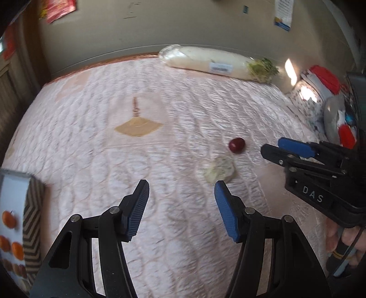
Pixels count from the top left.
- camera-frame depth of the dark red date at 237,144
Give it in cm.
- 18.4 centimetres.
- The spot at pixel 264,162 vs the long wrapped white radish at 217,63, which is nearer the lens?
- The spot at pixel 264,162.
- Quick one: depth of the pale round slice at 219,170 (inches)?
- 6.9 inches.
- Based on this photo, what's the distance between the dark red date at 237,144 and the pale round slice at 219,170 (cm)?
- 4.4 centimetres.
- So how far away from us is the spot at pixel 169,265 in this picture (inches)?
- 4.3 inches.
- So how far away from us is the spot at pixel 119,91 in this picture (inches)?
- 10.4 inches.
